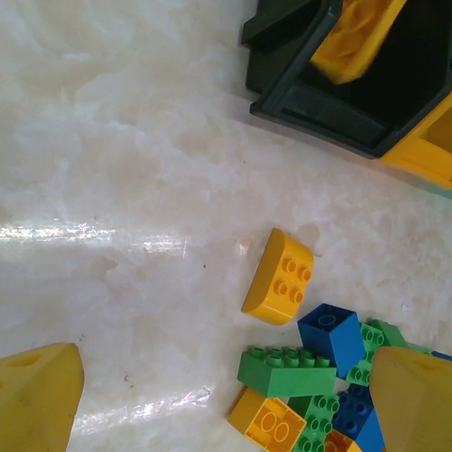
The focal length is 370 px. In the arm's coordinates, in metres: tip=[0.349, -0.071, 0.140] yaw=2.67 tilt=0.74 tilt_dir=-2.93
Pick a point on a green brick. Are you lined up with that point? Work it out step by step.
Green brick: at (291, 372)
Going straight down, the gripper lands at: (89, 290)
Offset right in the image ≈ 0.118 m
Offset up in the image ≈ -0.060 m
Image right, in the arm's axes = (cos(yaw), sin(yaw)) = (cos(2.67), sin(2.67)) = (-0.891, 0.454)
Image up, in the arm's axes = (-sin(yaw), cos(yaw)) = (-0.454, -0.891)
Move = offset right × image right + offset up × image up = 0.118 × (-0.891, 0.454) + (-0.060) × (-0.454, -0.891) = (-0.078, 0.107) m
Goal = tip + move = (0.349, -0.071) + (-0.078, 0.107) = (0.271, 0.036) m
Distance to move = √((-0.078)² + 0.107²) = 0.132 m
Lined up (within 0.02 m)? 0.132 ≥ 0.02, so no
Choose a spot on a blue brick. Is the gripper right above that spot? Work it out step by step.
Blue brick: at (329, 330)
Going straight down, the gripper lands at: (89, 290)
Offset right in the image ≈ 0.164 m
Offset up in the image ≈ -0.041 m
Image right, in the arm's axes = (cos(yaw), sin(yaw)) = (cos(2.67), sin(2.67)) = (-0.891, 0.454)
Image up, in the arm's axes = (-sin(yaw), cos(yaw)) = (-0.454, -0.891)
Move = offset right × image right + offset up × image up = 0.164 × (-0.891, 0.454) + (-0.041) × (-0.454, -0.891) = (-0.128, 0.111) m
Goal = tip + move = (0.349, -0.071) + (-0.128, 0.111) = (0.221, 0.040) m
Distance to move = √((-0.128)² + 0.111²) = 0.169 m
Lined up (within 0.02 m)? 0.169 ≥ 0.02, so no
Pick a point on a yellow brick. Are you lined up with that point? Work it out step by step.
Yellow brick: at (277, 292)
Going straight down, the gripper lands at: (89, 290)
Offset right in the image ≈ 0.112 m
Offset up in the image ≈ -0.008 m
Image right, in the arm's axes = (cos(yaw), sin(yaw)) = (cos(2.67), sin(2.67)) = (-0.891, 0.454)
Image up, in the arm's axes = (-sin(yaw), cos(yaw)) = (-0.454, -0.891)
Move = offset right × image right + offset up × image up = 0.112 × (-0.891, 0.454) + (-0.008) × (-0.454, -0.891) = (-0.096, 0.058) m
Goal = tip + move = (0.349, -0.071) + (-0.096, 0.058) = (0.253, -0.013) m
Distance to move = √((-0.096)² + 0.058²) = 0.112 m
Lined up (within 0.02 m)? 0.112 ≥ 0.02, so no
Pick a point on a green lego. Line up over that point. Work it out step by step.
Green lego: at (318, 409)
Going straight down, the gripper lands at: (89, 290)
Offset right in the image ≈ 0.160 m
Offset up in the image ≈ -0.101 m
Image right, in the arm's axes = (cos(yaw), sin(yaw)) = (cos(2.67), sin(2.67)) = (-0.891, 0.454)
Image up, in the arm's axes = (-sin(yaw), cos(yaw)) = (-0.454, -0.891)
Move = offset right × image right + offset up × image up = 0.160 × (-0.891, 0.454) + (-0.101) × (-0.454, -0.891) = (-0.097, 0.163) m
Goal = tip + move = (0.349, -0.071) + (-0.097, 0.163) = (0.252, 0.092) m
Distance to move = √((-0.097)² + 0.163²) = 0.190 m
Lined up to begin with (within 0.02 m)? 0.190 ≥ 0.02, so no
